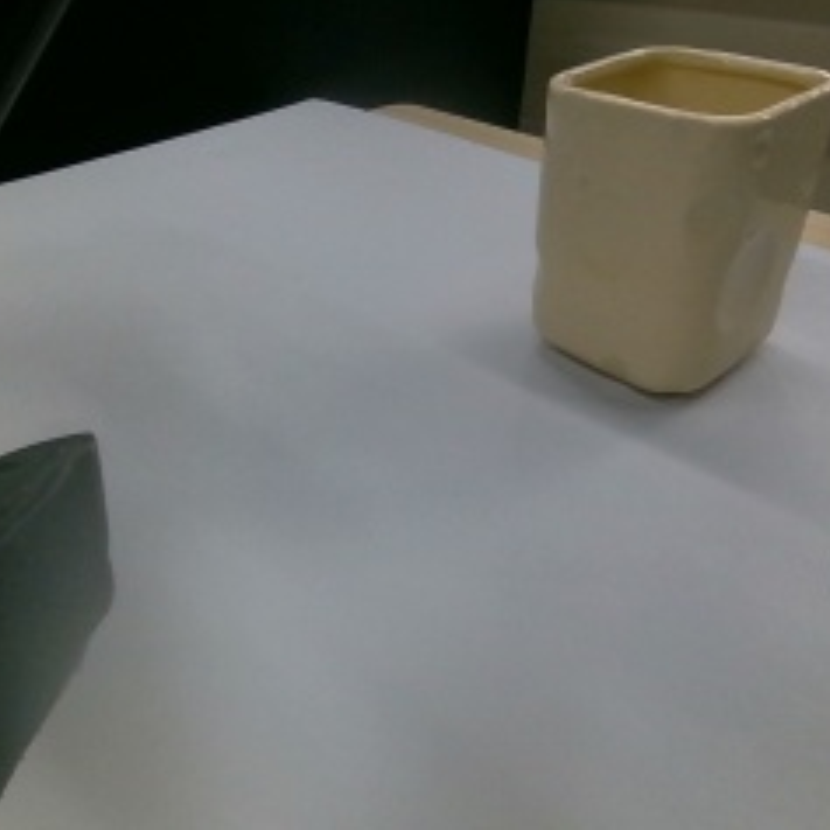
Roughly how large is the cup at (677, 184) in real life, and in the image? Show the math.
Real span ≈ 13.7 cm
Opposite edges: (643, 391), (700, 49)
Span in pixels = √((700 - 643)² + (391 - 49)²) = 347 px
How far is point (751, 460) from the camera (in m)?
0.267
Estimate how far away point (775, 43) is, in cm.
133.8
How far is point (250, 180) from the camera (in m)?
0.509
